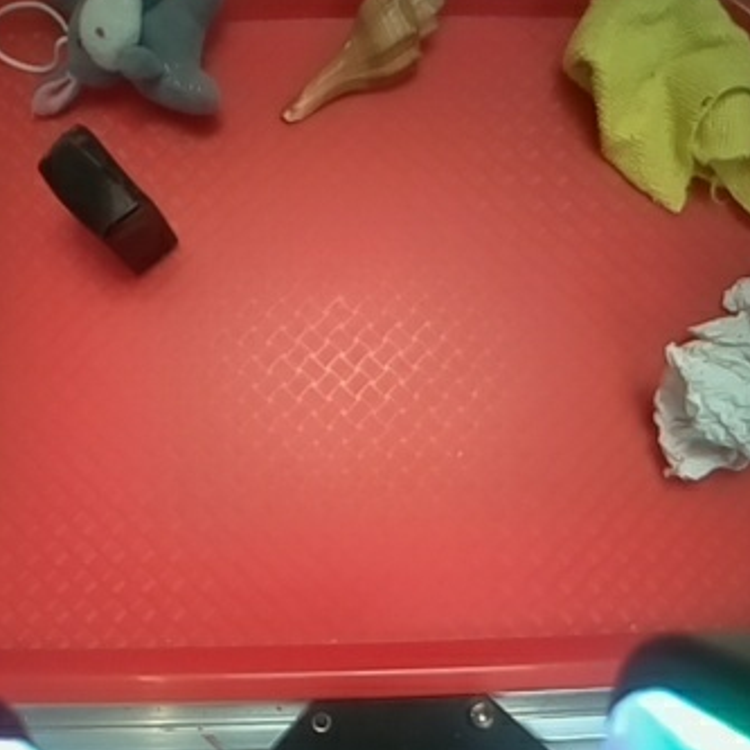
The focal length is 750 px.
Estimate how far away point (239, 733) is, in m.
0.294
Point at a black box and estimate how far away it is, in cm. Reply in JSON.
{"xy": [106, 201], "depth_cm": 27.3}
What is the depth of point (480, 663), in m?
0.278
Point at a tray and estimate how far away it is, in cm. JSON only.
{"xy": [332, 521], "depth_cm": 29.6}
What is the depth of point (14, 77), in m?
0.308
